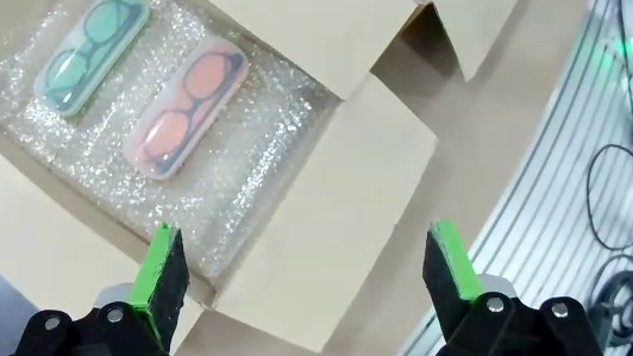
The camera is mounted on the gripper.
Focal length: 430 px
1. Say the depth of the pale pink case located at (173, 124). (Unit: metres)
Around 0.43 metres
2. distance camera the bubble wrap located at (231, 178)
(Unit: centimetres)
Around 45 centimetres
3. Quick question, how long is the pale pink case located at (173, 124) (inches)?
Around 7 inches
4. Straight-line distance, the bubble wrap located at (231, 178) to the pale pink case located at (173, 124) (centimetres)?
Around 8 centimetres
